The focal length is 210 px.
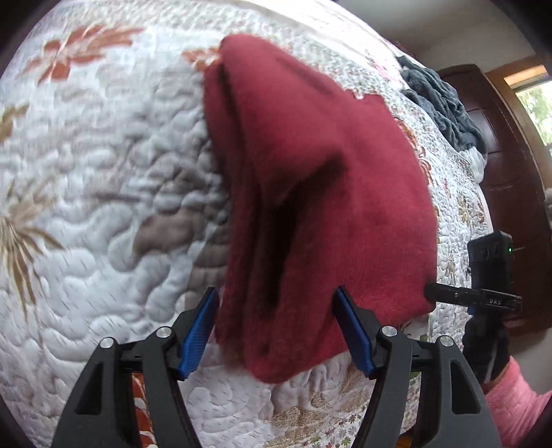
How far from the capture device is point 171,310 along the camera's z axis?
11.0 cm

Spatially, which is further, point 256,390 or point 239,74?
point 256,390

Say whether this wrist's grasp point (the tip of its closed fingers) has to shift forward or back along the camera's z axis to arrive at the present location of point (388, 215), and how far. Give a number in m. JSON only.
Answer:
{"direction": "forward", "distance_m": 0.022}

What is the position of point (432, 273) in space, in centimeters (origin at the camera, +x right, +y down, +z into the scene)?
(17.5, 4.3, 18.7)

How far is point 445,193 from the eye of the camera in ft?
1.322

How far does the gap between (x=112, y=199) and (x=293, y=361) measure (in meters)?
0.132

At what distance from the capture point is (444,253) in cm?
31.3

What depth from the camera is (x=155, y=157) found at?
4.61 inches

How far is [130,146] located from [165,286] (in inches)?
3.74

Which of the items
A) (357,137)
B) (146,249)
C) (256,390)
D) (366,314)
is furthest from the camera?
(357,137)

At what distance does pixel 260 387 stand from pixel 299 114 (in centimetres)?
18.1

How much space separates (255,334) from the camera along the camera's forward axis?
0.095 metres

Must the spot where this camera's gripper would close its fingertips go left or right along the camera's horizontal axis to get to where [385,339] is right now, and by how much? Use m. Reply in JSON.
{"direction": "right", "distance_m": 0.042}

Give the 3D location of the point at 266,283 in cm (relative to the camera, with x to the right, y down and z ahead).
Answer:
(-0.5, 2.3, 9.8)

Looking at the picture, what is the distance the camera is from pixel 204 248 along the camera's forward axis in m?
0.131

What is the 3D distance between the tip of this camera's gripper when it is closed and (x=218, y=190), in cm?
7.7

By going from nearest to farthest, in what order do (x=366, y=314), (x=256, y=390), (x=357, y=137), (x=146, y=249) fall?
(x=366, y=314) → (x=146, y=249) → (x=256, y=390) → (x=357, y=137)

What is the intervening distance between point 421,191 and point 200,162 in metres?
0.223

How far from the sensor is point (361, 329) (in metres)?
0.076

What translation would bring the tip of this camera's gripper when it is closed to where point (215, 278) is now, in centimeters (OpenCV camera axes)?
(-3.9, -0.6, 0.2)

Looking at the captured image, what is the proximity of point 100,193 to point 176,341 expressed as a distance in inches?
3.83

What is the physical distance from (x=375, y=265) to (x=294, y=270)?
0.279ft

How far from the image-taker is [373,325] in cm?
7.8

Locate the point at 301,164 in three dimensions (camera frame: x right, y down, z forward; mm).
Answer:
(10, -28, 80)

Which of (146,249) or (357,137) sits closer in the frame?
(146,249)

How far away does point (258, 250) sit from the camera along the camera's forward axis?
98 mm

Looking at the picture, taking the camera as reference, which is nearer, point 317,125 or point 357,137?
point 317,125
